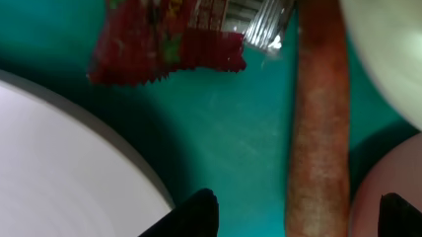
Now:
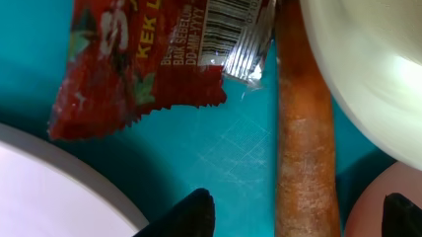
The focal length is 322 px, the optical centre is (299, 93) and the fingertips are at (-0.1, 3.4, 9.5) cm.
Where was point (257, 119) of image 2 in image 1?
[274, 90]
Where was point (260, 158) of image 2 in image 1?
[275, 128]
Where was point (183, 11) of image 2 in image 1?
out of view
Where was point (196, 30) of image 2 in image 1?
out of view
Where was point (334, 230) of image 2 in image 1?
[344, 201]
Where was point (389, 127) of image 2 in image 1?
[411, 95]
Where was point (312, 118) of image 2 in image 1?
[329, 89]
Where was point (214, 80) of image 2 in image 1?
[235, 47]
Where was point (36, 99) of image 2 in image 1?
[59, 54]
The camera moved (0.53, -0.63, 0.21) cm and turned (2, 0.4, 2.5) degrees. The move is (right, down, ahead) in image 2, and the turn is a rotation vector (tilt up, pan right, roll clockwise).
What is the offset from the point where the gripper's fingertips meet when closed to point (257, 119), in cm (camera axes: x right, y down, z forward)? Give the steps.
Match in image 1: (274, 90)
Lens distortion: small
Without the rotation = (274, 90) rotated by (-2, -0.4, -2.5) degrees = (272, 102)
Shift in y = 102 - 119 = -17 px
Pixels from centre = 102 - 93 = 9 px
Depth = (focal length × move down - pixels from centre × move ahead) / shift = (322 × (-0.63) - 9 × 0.21) / (-17) = (-202.86 - 1.89) / (-17) = -204.75 / (-17) = 12.0 cm
Right of the camera = (x - centre x) × depth / focal length = (257 - 299) × 12.0 / 322 = -1.6 cm
Down from the camera = (y - centre y) × depth / focal length = (119 - 93) × 12.0 / 322 = 1.0 cm
Offset = (right, down, depth) - fingertips = (-1.6, 1.0, 12.0) - (-0.1, 3.4, 9.5) = (-1.5, -2.4, 2.5) cm
Is that point where the fingertips would close? no
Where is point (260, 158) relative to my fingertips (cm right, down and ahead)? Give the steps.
Match in image 1: (275, 128)
Lens distortion: small
Without the rotation = (275, 128) rotated by (-2, -0.4, -2.5) degrees = (274, 141)
Shift in y = 141 - 158 = -17 px
Pixels from centre = 141 - 93 = 48 px
Depth = (focal length × move down - pixels from centre × move ahead) / shift = (322 × (-0.63) - 48 × 0.21) / (-17) = (-202.86 - 10.08) / (-17) = -212.94 / (-17) = 12.5 cm
Right of the camera = (x - centre x) × depth / focal length = (260 - 299) × 12.5 / 322 = -1.5 cm
Down from the camera = (y - centre y) × depth / focal length = (158 - 93) × 12.5 / 322 = 2.5 cm
Offset = (right, down, depth) - fingertips = (-1.5, 2.5, 12.5) - (-0.1, 3.4, 9.5) = (-1.4, -0.9, 3.0) cm
Is that point where the fingertips would close? no
